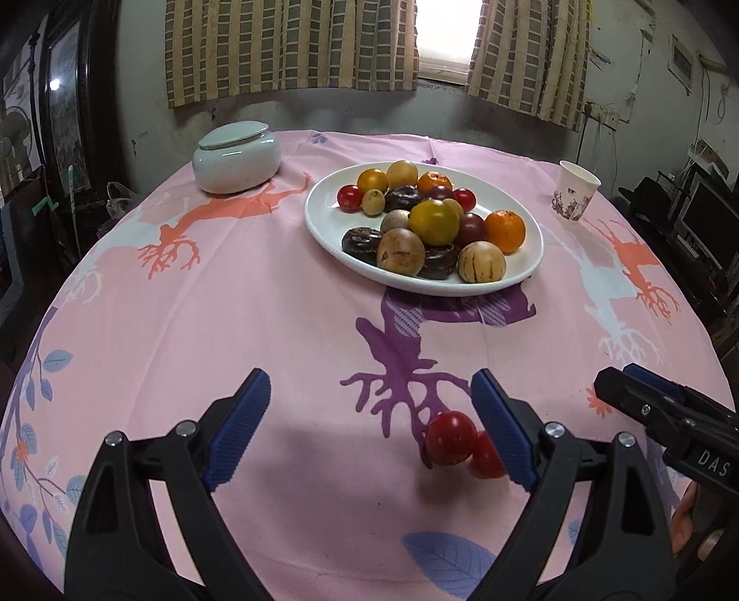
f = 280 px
**Question:** How far apart, point to point, are the point at (230, 119) and the pink cloth at (287, 324)? Tell me briefly.
**Answer:** Looks like 1.056 meters.

**Question:** how far is it the point at (565, 255) to the plate at (324, 217)
Tell me briefly.
**Answer:** roughly 0.293 meters

**Question:** Please report the distance between the lens and the point at (431, 493). Answer in a sentence.
**Answer:** I'd estimate 0.128 meters.

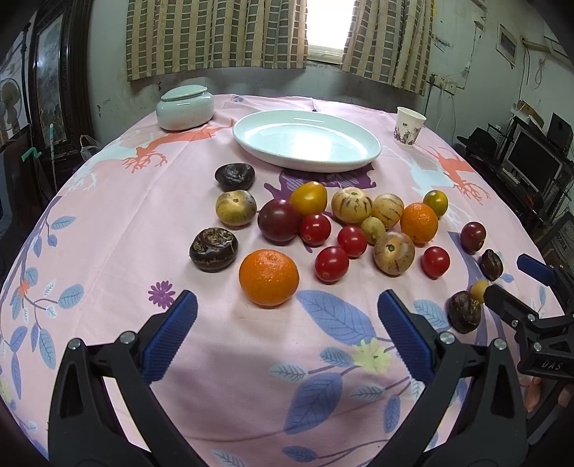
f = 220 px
**Question:** How far apart, point to point, are the point at (171, 284) and the oval dish at (307, 142)? Tell me briefly.
**Answer:** Looks like 0.316 meters.

**Question:** how far is it the point at (229, 335) to the point at (224, 83)
Tell me briefly.
**Answer:** roughly 1.142 meters

**Question:** Please report the distance between the lens and the point at (357, 386). Answer in a sentence.
**Answer:** I'd estimate 0.116 meters.

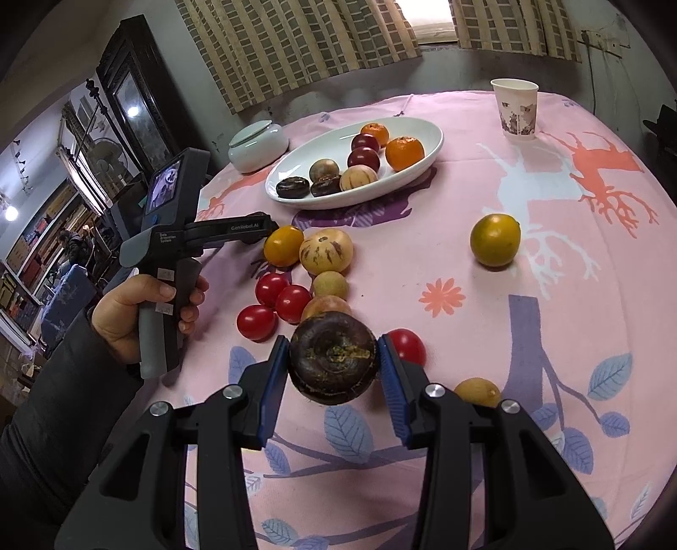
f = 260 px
**Question:** How far apart, point to point, are the orange-yellow fruit at (284, 246) and the green-yellow citrus at (495, 239)? Tell me briefly.
**Answer:** Looks like 0.175 meters.

**Question:** how far is it the point at (392, 466) to the plate at (313, 148)
Tell me briefly.
**Answer:** roughly 0.446 meters

**Question:** Please report the distance between the lens and the orange-yellow fruit at (284, 246). Answer in a sentence.
**Answer:** I'd estimate 0.232 meters.

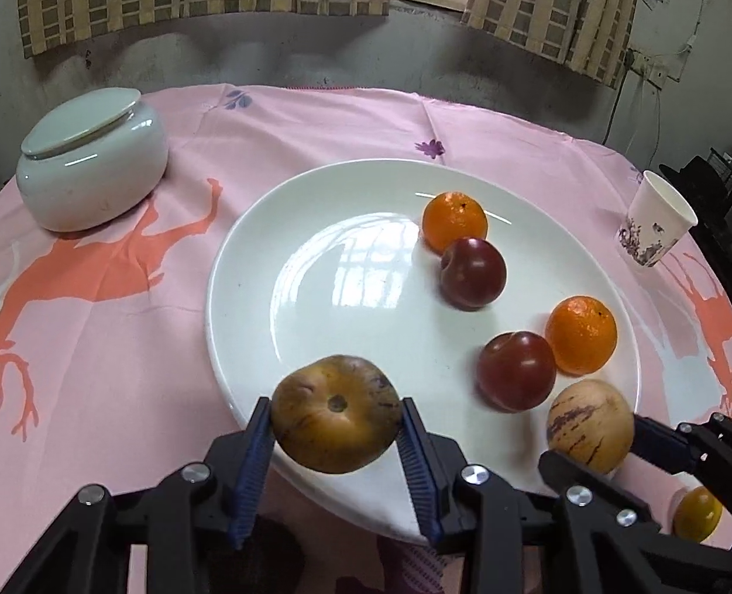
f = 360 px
**Question:** How far apart, point to point, are the dark fruit at (254, 570) and the lidded white ceramic jar at (92, 161)? Tell me briefly.
**Answer:** Looks like 0.260 meters.

**Question:** how far is it the white plate at (239, 271) to the brownish-yellow melon fruit at (334, 420)
Tell me briefly.
**Answer:** roughly 0.111 meters

**Question:** Please report the distance between the lens and the lidded white ceramic jar at (92, 161). Answer in a sentence.
**Answer:** I'd estimate 0.182 meters.

